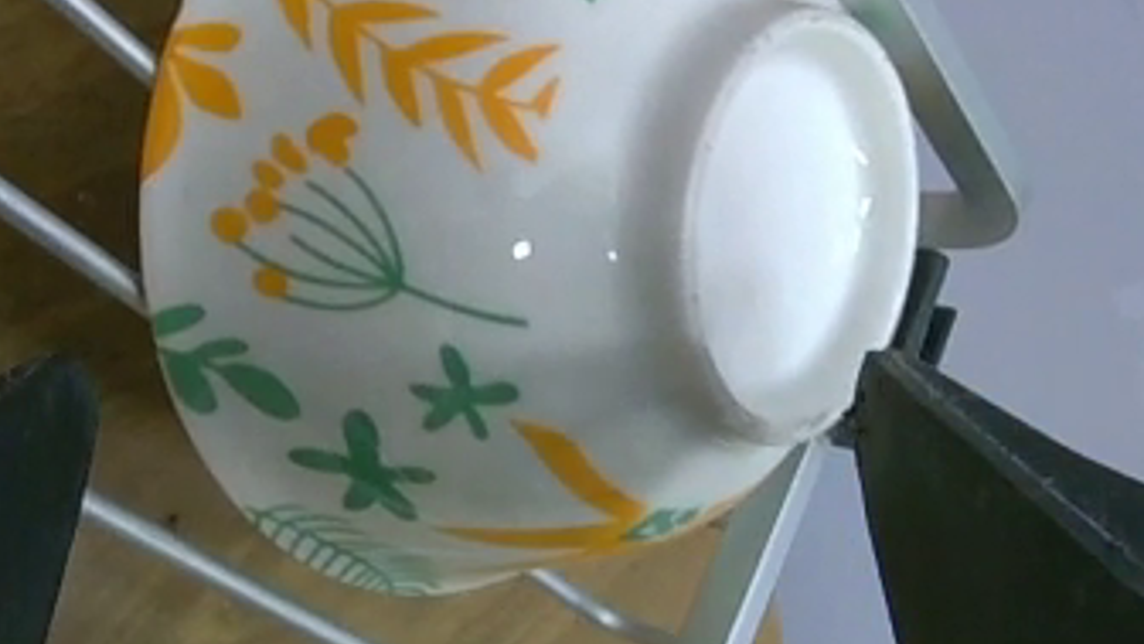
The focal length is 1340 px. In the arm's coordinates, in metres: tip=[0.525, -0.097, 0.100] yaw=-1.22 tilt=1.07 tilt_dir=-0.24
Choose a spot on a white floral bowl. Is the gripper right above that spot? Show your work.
White floral bowl: at (529, 175)
Going straight down, the gripper lands at: (465, 384)
Offset right in the picture ≈ 0.003 m
Offset up in the picture ≈ 0.023 m
Picture right, in the arm's axes = (cos(yaw), sin(yaw)) = (cos(-1.22), sin(-1.22)) = (0.344, -0.939)
Picture up, in the arm's axes = (-sin(yaw), cos(yaw)) = (0.939, 0.344)
Move = offset right × picture right + offset up × picture up = 0.003 × (0.344, -0.939) + 0.023 × (0.939, 0.344) = (0.023, 0.005) m
New position = tip + move = (0.525, -0.097) + (0.023, 0.005) = (0.548, -0.092) m
Length of the move = √(0.023² + 0.005²) = 0.024 m
Lined up (within 0.02 m)? 0.024 ≥ 0.02, so no
